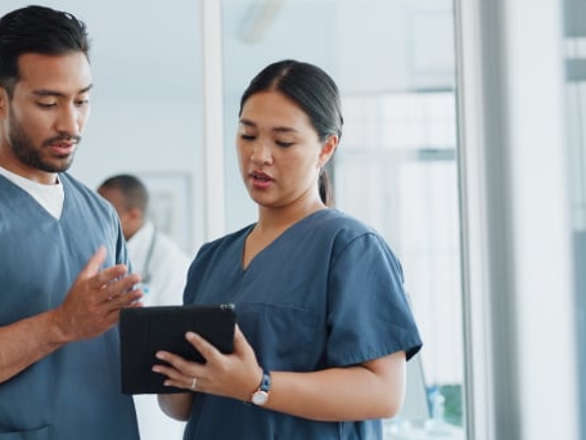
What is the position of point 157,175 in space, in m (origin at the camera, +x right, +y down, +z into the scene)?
(-1.04, -0.34, 7.26)

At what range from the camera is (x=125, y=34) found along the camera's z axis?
476cm

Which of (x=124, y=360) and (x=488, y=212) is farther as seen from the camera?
(x=488, y=212)

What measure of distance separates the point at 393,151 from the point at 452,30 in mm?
413

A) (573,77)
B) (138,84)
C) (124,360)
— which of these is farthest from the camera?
(138,84)

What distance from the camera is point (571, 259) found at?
8.70 feet

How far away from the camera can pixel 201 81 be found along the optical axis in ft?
9.10

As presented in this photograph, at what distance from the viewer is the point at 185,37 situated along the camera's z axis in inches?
221

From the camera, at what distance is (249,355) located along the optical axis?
133 centimetres

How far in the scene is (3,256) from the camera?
1492 millimetres

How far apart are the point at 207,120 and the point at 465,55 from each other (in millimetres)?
814

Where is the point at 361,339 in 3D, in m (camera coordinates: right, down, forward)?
(0.10, 0.17, 1.39)

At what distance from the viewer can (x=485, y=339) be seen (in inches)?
114

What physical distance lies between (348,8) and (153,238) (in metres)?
1.54

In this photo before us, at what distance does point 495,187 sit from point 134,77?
4.23 metres

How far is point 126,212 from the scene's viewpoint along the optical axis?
406 centimetres

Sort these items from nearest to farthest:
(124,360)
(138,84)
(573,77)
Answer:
(124,360)
(573,77)
(138,84)

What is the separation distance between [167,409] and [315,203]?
1.39 ft

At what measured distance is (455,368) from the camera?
2945 mm

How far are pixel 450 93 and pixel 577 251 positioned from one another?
2.18ft

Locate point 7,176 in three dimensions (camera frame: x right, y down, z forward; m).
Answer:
(-0.48, -0.07, 1.57)

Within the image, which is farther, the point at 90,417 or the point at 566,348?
the point at 566,348

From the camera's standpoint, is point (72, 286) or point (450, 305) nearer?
point (72, 286)
